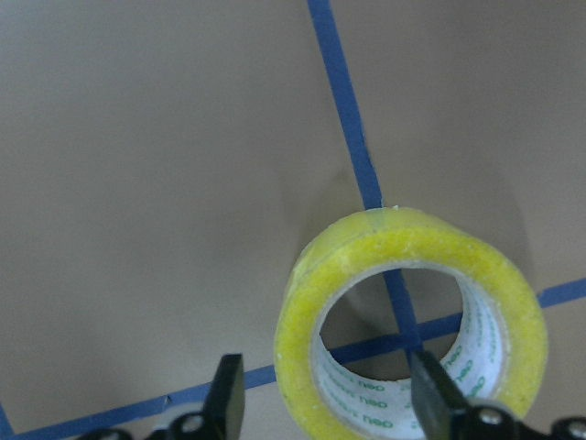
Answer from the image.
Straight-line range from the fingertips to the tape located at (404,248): 57 mm.
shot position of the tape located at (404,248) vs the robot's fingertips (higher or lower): Higher.
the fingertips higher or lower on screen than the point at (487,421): Higher.
